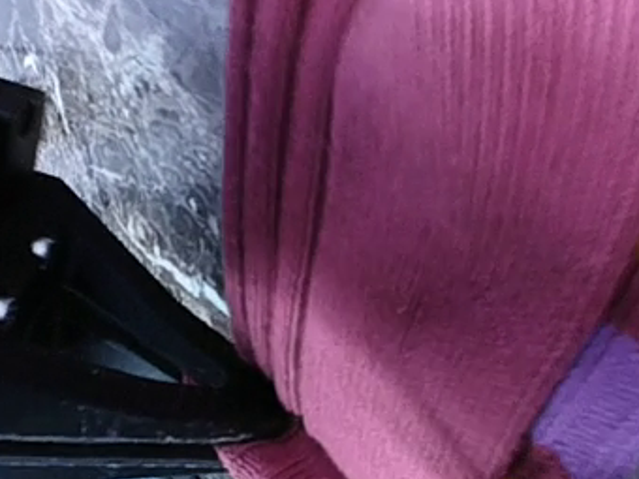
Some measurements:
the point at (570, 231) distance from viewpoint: 68 mm
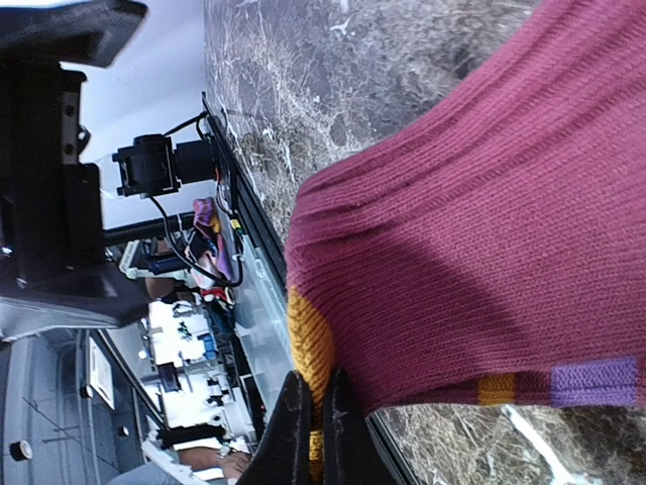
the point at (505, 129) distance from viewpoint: 63 mm
